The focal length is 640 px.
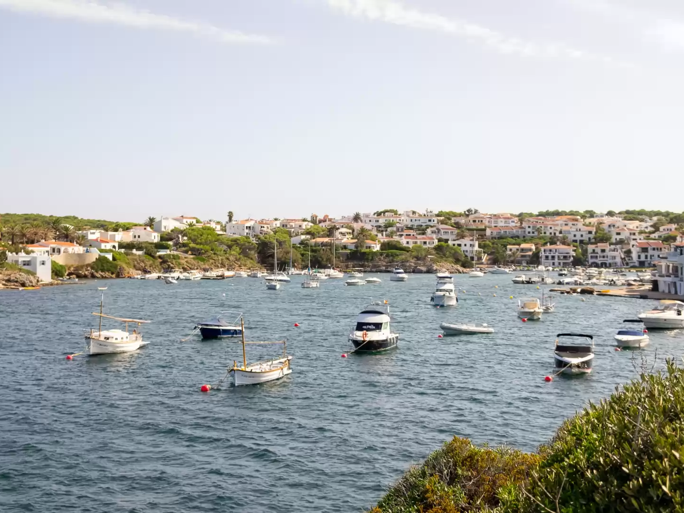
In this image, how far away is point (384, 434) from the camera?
2830cm

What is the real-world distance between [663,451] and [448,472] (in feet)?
28.5

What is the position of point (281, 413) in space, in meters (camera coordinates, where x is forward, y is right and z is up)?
(31.84, -3.03, -7.87)

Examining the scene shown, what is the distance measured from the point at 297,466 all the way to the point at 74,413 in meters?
13.3

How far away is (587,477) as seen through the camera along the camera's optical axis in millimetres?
10192

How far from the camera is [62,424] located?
29505 millimetres

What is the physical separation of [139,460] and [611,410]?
19.2m

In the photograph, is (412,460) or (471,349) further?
(471,349)

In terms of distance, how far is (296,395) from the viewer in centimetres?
3551

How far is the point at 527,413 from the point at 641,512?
24.0 metres

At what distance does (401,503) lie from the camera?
53.3ft

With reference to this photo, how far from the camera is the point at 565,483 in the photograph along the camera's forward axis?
10.7 m

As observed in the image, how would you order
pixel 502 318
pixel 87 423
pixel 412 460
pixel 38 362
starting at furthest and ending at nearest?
pixel 502 318, pixel 38 362, pixel 87 423, pixel 412 460

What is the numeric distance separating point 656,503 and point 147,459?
20.8 m

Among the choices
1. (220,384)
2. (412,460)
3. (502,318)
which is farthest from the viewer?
(502,318)

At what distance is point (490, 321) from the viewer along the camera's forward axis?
230ft

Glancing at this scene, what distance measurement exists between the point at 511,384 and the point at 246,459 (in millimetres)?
19074

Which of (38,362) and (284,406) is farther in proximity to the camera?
(38,362)

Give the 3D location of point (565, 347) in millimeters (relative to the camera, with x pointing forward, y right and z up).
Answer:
(42345, 14678, -6019)

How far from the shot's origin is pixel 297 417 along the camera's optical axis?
31253 millimetres

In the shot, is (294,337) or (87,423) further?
(294,337)

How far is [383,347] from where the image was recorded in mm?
50117

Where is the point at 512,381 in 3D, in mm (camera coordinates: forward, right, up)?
(39215, 10404, -7641)
